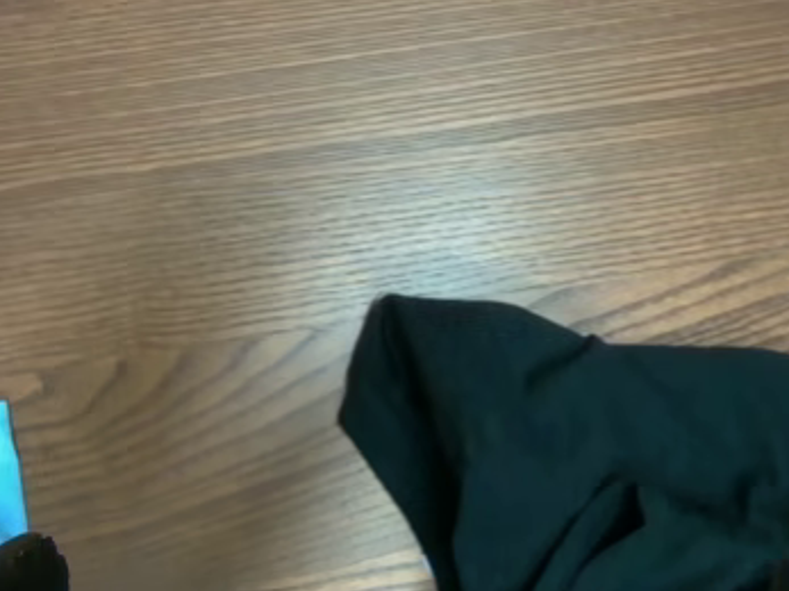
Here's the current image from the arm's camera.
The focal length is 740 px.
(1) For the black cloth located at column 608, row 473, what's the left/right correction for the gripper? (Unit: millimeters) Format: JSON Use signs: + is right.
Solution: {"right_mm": 96}
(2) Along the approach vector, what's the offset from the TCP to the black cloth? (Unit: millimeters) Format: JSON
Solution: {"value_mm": 234}
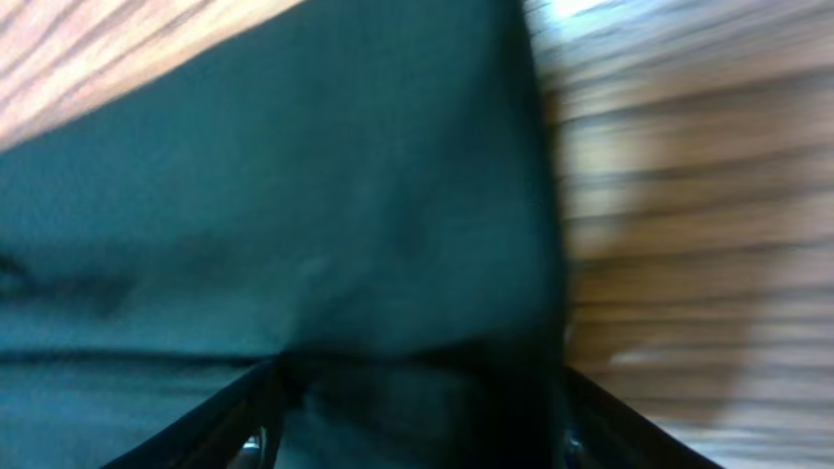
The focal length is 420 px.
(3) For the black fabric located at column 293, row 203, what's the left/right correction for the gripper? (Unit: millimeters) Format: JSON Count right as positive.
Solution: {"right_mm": -28}
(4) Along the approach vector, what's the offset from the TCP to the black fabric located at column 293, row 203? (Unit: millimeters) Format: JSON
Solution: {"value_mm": 22}
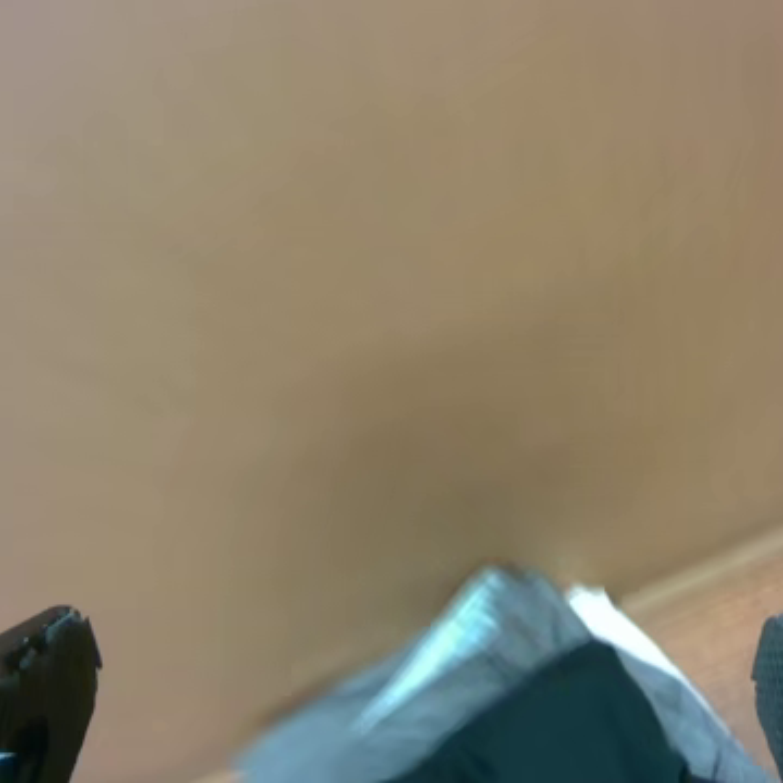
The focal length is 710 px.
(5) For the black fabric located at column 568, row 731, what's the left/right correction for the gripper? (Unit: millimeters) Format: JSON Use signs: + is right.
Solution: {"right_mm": 85}
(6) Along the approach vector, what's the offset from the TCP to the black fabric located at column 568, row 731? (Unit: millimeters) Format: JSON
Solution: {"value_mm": 226}
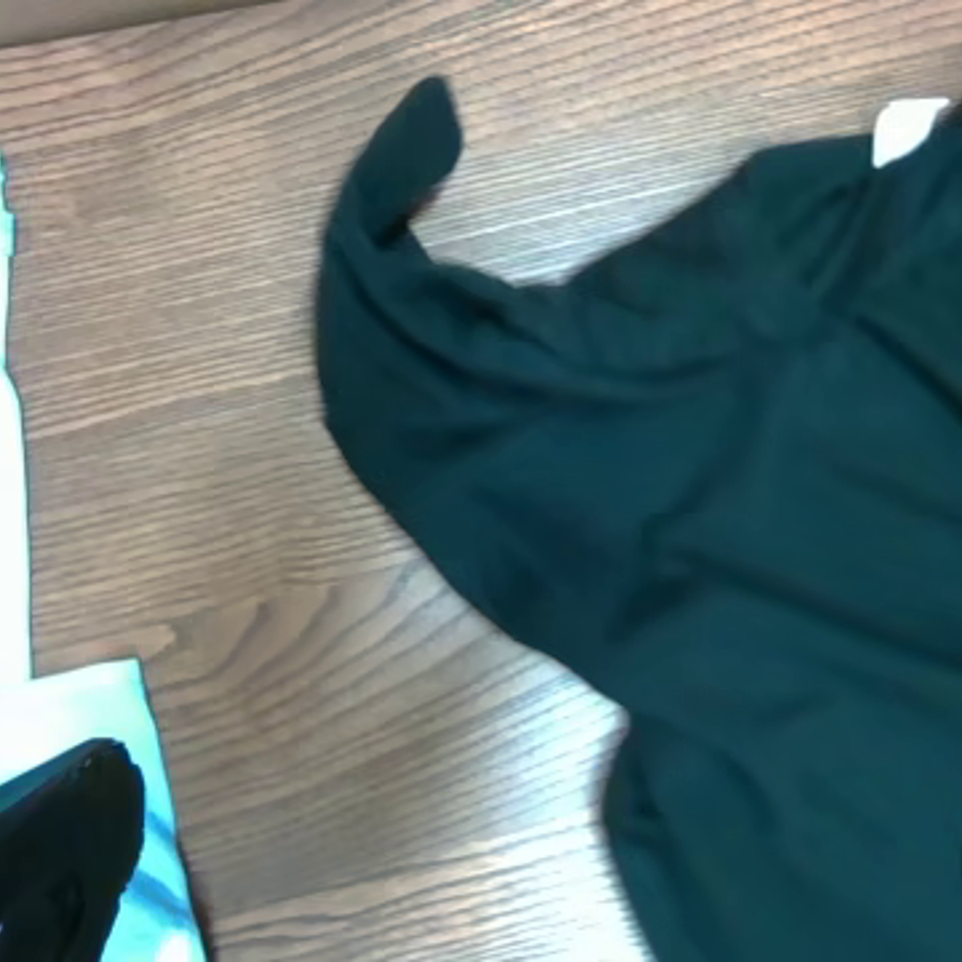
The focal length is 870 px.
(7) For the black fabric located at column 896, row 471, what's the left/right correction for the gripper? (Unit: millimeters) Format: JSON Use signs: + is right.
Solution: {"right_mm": 152}
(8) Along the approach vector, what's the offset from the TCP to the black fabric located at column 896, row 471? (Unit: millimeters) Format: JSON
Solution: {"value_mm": 282}
